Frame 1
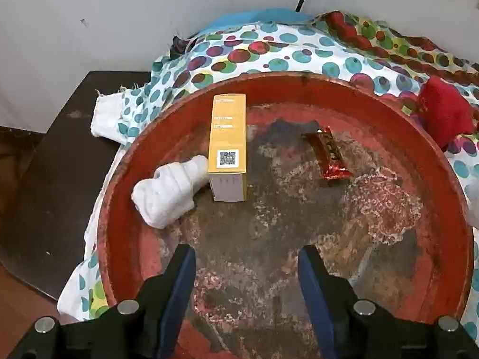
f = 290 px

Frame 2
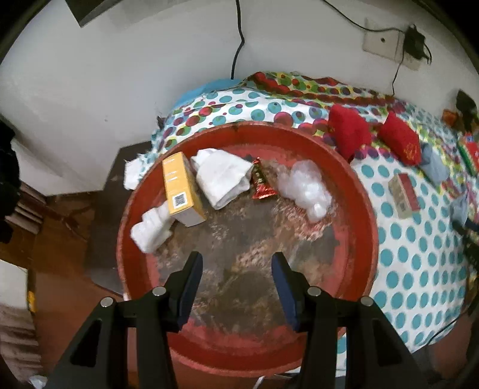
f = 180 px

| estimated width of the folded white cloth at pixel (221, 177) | 6.3 centimetres |
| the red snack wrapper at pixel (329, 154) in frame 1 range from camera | 26.5 centimetres |
